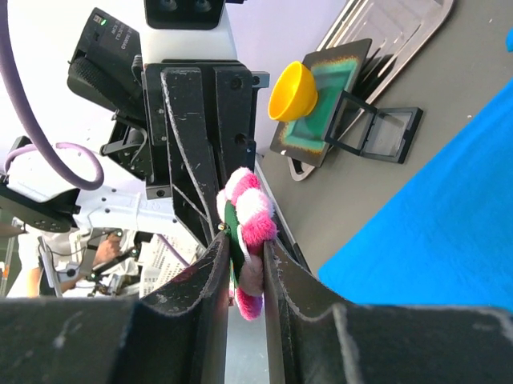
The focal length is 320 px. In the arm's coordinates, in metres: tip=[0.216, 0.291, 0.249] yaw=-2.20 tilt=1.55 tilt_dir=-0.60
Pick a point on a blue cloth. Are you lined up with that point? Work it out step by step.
Blue cloth: pixel (437, 246)
Going straight down, the gripper lands at: (509, 313)
Error right in the image ≈ -0.033 m
Error up in the image ≈ 0.074 m
Image right, in the arm's axes = (cos(yaw), sin(yaw)) = (cos(-2.20), sin(-2.20)) = (-0.589, -0.808)
Image up, in the arm's axes = (-sin(yaw), cos(yaw)) = (0.808, -0.589)
Move = error right × image right + error up × image up = -0.033 × (-0.589, -0.808) + 0.074 × (0.808, -0.589) = (0.079, -0.017) m
Target = tip + move = (0.216, 0.291) + (0.079, -0.017) = (0.295, 0.274) m
Length of the move = √(0.079² + (-0.017)²) = 0.081 m
Lined up (within 0.02 m)? 0.081 ≥ 0.02, so no
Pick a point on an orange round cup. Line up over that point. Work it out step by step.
Orange round cup: pixel (292, 102)
Going straight down, the gripper lands at: (509, 313)
Error right in the image ≈ -0.133 m
Error up in the image ≈ 0.378 m
Image right, in the arm's axes = (cos(yaw), sin(yaw)) = (cos(-2.20), sin(-2.20)) = (-0.589, -0.808)
Image up, in the arm's axes = (-sin(yaw), cos(yaw)) = (0.808, -0.589)
Move = error right × image right + error up × image up = -0.133 × (-0.589, -0.808) + 0.378 × (0.808, -0.589) = (0.384, -0.115) m
Target = tip + move = (0.216, 0.291) + (0.384, -0.115) = (0.600, 0.176) m
Length of the move = √(0.384² + (-0.115)²) = 0.401 m
Lined up before the move (within 0.02 m)? 0.401 ≥ 0.02, so no
